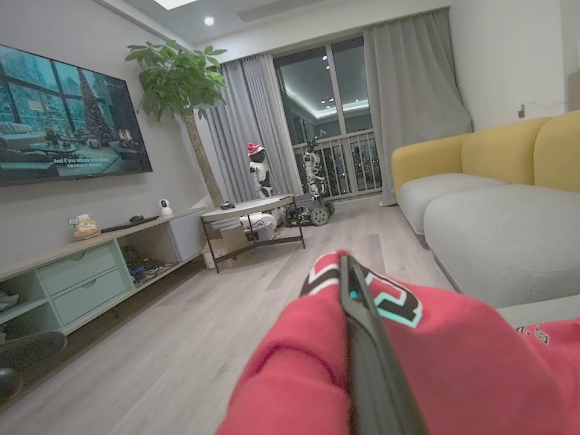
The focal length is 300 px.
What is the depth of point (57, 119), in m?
1.805
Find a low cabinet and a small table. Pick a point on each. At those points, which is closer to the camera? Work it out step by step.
Low cabinet: pixel (71, 266), depth ≈ 148.1 cm
Small table: pixel (251, 209), depth ≈ 223.1 cm
Compare the depths: 148.1 < 223.1
Answer: low cabinet
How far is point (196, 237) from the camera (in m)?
2.380
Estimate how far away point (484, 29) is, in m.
2.581
